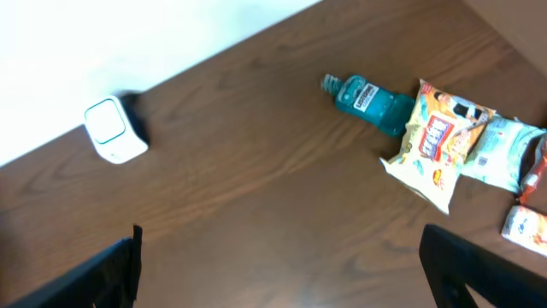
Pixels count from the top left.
> Estimate the camera's range to the spot at pixel 344,269. Use inches.
Roughly 18.6 inches
> what depth is the spot at pixel 126,63 at
Use inches.
Roughly 23.2 inches
> Tell me if the spot at pixel 191,223 is beyond 40 inches from the camera.
No
> how about the spot at pixel 45,272, is it farther than 10 inches from the camera
Yes
> what's the real distance the spot at pixel 401,64 to the spot at pixel 45,272
Use inches.
Roughly 34.1 inches
